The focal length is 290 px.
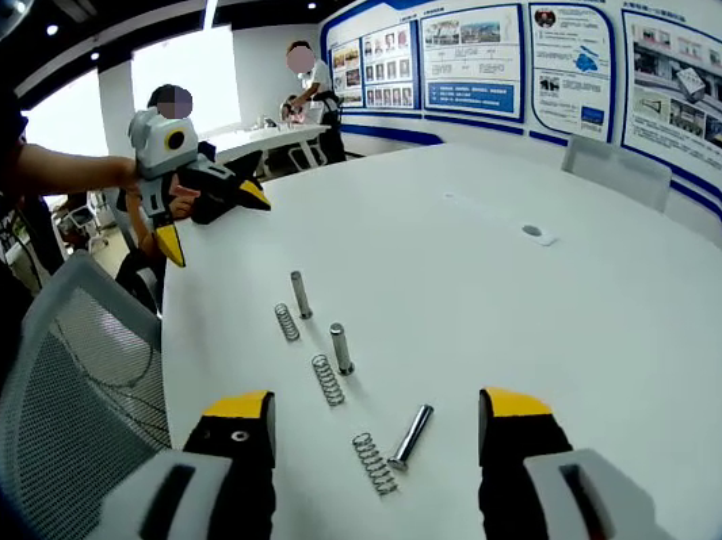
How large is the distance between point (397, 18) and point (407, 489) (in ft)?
11.904

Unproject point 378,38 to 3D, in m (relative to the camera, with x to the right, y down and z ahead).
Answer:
(0.168, -2.814, 2.636)

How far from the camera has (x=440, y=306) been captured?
31.9 cm

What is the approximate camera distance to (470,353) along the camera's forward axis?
257 millimetres

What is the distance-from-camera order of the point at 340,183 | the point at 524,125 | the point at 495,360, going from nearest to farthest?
the point at 495,360 → the point at 340,183 → the point at 524,125

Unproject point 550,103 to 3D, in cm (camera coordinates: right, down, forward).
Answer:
(137.7, -121.7, 148.5)

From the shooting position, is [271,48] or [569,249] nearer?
[569,249]

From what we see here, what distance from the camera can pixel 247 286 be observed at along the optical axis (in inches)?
15.23

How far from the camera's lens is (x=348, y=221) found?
0.528m

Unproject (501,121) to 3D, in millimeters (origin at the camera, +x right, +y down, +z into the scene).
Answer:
(1167, -1244, 1943)

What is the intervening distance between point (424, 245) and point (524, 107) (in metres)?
2.110

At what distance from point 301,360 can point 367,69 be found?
388.2 centimetres

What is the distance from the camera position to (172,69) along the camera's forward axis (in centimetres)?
274.5

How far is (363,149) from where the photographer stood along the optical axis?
12.881 ft

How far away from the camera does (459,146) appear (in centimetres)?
107.1

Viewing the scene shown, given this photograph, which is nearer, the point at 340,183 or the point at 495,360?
the point at 495,360

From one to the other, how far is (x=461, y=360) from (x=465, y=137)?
264.6cm

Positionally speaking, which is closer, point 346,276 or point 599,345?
point 599,345

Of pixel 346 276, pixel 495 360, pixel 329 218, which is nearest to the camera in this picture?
pixel 495 360

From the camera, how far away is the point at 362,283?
369 millimetres

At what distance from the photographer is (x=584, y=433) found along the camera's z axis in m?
0.157

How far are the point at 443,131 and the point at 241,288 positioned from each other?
109.49 inches

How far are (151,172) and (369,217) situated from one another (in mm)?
388
